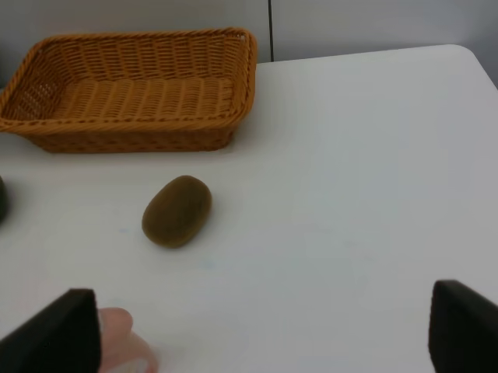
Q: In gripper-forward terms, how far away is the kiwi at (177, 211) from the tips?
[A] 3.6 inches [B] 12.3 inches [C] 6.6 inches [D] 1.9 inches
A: B
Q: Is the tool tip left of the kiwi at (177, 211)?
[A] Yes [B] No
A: B
